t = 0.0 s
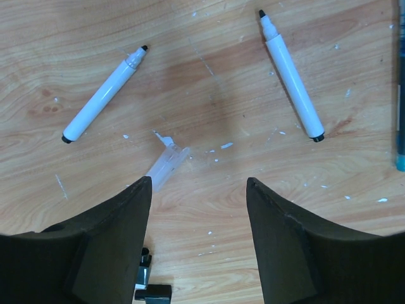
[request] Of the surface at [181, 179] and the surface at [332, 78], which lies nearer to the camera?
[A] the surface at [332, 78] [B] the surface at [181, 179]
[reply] A
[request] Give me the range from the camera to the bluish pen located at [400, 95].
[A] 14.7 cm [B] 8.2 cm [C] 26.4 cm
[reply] A
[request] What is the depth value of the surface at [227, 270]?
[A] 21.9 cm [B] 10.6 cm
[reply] A
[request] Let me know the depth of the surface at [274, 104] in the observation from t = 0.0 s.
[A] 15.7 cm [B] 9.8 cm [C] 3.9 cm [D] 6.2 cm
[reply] A
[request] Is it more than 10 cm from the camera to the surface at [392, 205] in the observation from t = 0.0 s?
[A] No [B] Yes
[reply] B
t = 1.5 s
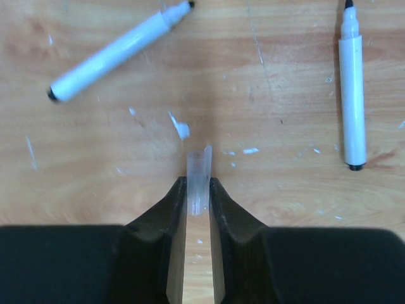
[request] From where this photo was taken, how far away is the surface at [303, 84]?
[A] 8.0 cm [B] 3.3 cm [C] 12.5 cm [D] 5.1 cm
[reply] C
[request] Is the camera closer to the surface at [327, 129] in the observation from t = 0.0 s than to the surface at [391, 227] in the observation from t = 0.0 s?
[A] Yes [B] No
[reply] A
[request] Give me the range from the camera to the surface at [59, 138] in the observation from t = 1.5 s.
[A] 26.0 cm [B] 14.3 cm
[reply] B
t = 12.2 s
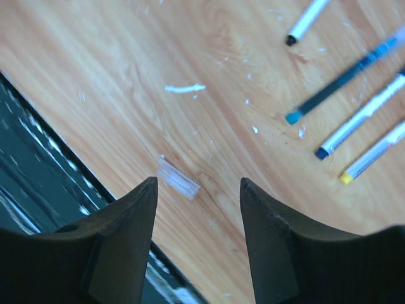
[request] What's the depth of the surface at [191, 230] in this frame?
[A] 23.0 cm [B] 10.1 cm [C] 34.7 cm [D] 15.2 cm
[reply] A
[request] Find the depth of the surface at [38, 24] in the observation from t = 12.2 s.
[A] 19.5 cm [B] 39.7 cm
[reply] A
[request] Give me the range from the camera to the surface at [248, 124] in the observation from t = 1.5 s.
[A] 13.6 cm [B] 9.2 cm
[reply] A
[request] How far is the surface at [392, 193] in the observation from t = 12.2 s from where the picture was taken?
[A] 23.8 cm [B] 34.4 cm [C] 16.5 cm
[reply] A
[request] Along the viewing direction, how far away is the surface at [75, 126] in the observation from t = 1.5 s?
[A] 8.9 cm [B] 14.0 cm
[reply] B
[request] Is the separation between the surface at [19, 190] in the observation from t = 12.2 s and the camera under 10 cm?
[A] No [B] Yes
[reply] A
